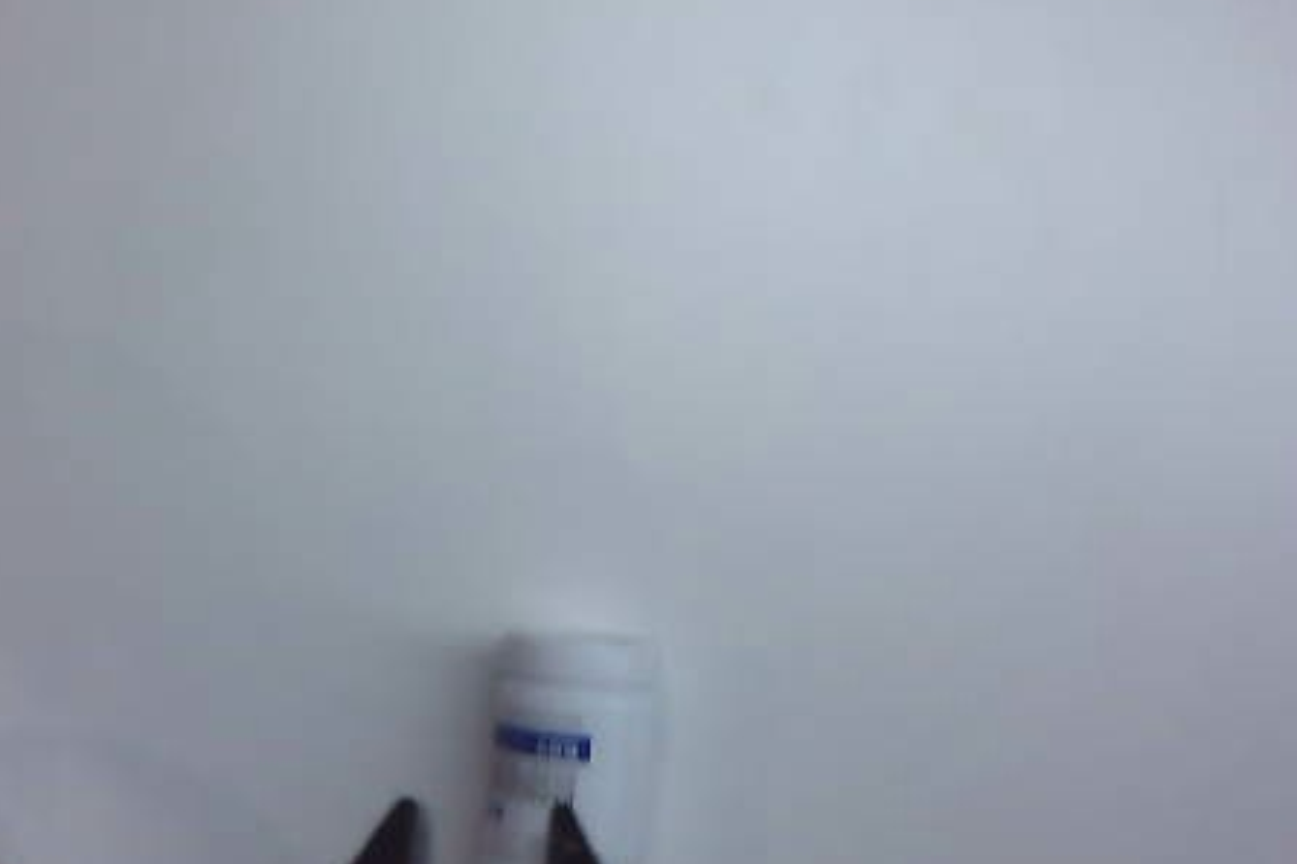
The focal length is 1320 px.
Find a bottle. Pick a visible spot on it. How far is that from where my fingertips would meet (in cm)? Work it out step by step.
Where the fingertips would meet: at (474, 807), depth ≈ 9.6 cm
Bottle: at (571, 690), depth ≈ 26.2 cm
Ahead = object depth − fingertip depth = 26.2 − 9.6 = 16.6 cm
Right of the fingertips ≈ 0.4 cm
Down from the fingertips ≈ 4.2 cm
Total distance = √(ahead² + right² + down²) = √(16.6² + 0.4² + 4.2²) = 17.1 cm
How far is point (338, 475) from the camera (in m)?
0.298
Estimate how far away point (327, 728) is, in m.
0.288
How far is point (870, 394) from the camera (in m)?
0.293
